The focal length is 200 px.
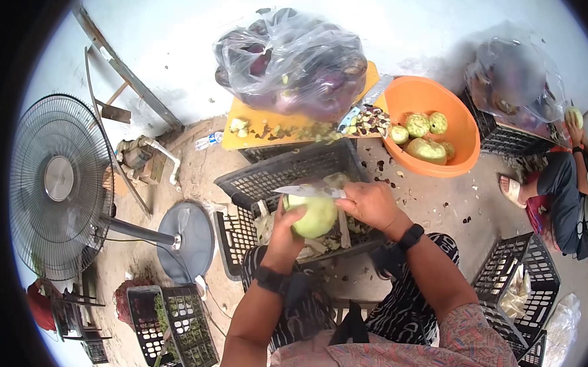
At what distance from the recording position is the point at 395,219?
0.997 feet

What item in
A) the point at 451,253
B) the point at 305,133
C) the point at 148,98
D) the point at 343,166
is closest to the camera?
the point at 451,253

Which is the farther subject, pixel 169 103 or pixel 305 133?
pixel 169 103

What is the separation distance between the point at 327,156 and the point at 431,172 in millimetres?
386

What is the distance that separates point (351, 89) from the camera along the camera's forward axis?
22.45 inches

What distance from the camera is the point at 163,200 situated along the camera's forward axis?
1054 mm

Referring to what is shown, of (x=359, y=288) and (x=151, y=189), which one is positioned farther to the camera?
(x=151, y=189)

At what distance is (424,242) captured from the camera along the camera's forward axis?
279 mm

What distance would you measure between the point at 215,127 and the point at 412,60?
1.160 meters

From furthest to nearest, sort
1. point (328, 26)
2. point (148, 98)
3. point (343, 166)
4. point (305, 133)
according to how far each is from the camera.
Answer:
1. point (148, 98)
2. point (343, 166)
3. point (305, 133)
4. point (328, 26)

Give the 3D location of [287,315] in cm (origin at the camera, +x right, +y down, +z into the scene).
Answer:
(-2.1, 25.8, 33.9)

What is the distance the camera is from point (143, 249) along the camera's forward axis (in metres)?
0.950

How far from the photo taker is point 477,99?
0.536 metres

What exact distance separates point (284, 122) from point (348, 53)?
1.017 ft

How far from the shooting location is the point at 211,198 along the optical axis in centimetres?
97.2

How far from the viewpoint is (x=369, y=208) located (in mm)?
311

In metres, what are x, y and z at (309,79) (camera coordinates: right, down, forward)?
(0.032, -0.254, 0.448)

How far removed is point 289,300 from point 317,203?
0.182 m

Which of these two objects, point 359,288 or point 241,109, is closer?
point 359,288

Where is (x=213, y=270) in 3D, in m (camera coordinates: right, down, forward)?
(-0.383, 0.390, 0.824)

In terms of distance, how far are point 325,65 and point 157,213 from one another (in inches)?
45.88

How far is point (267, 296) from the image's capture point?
0.309m

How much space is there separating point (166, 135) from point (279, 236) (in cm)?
141.0
